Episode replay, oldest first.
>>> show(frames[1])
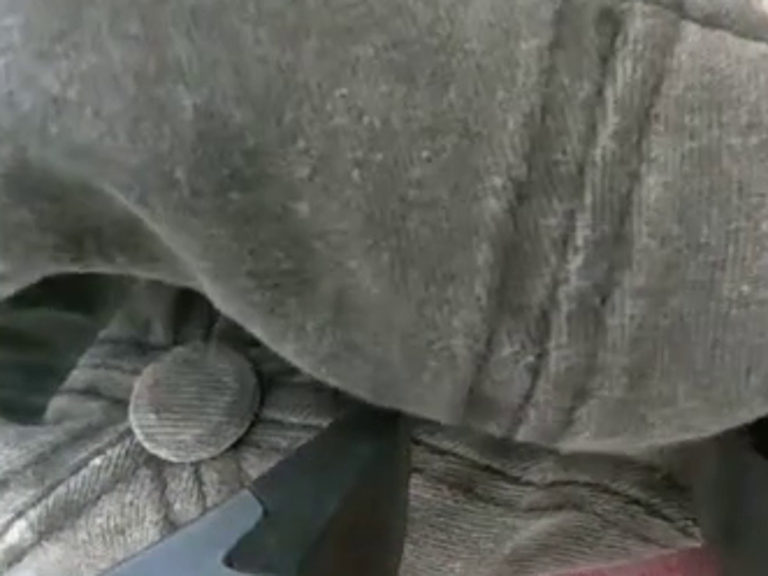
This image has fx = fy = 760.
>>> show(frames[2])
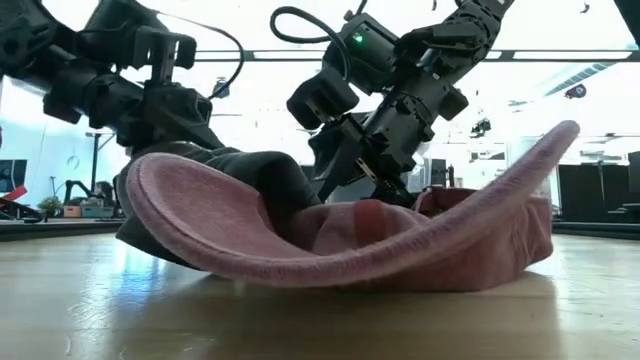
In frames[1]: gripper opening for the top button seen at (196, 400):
1.9 cm
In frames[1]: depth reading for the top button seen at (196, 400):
10.3 cm
